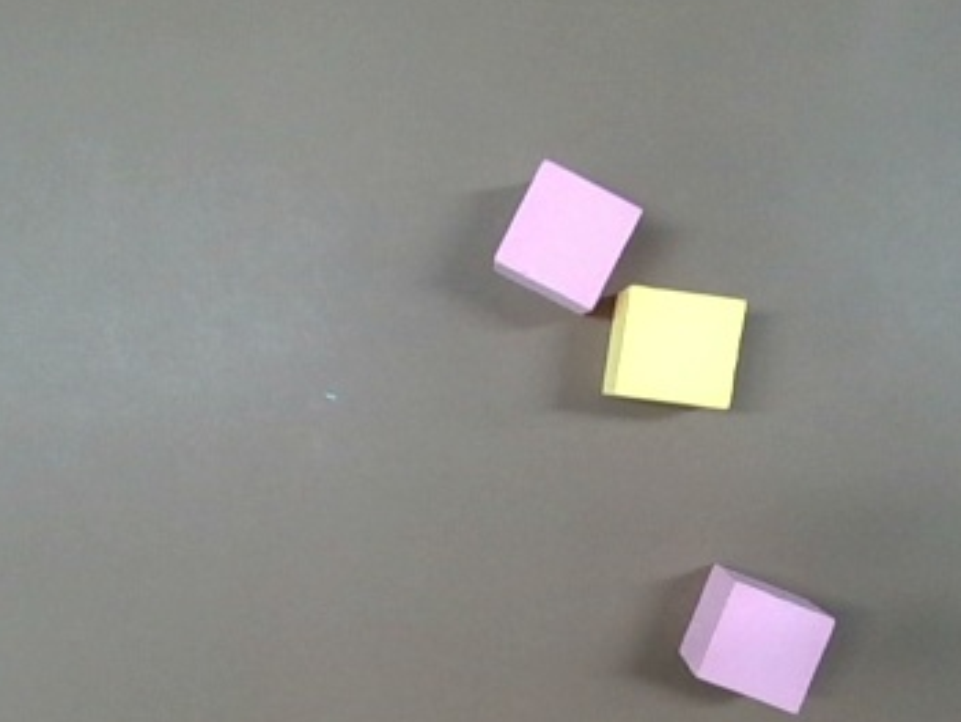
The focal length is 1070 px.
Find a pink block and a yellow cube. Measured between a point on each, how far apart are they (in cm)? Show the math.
Pink block: pixel (572, 229), depth ≈ 56.8 cm
Yellow cube: pixel (674, 339), depth ≈ 57.8 cm
Gap across the image ≈ 8.0 cm
Depth gap = 57.8 − 56.8 = 1.0 cm
Distance = √(gap across the image² + depth gap²) = √(8.0² + 1.0²) = 8.1 cm
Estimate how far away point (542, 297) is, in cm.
63.4
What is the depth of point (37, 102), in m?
0.626
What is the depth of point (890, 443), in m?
0.642
